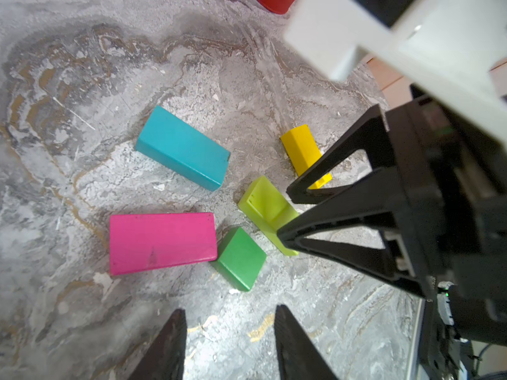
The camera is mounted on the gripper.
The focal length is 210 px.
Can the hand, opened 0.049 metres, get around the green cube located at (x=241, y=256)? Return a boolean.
True
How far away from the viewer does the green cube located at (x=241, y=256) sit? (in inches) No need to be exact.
6
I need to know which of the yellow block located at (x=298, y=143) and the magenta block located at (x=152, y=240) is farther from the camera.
yellow block
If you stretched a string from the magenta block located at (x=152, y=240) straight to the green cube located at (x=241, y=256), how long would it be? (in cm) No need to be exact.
6
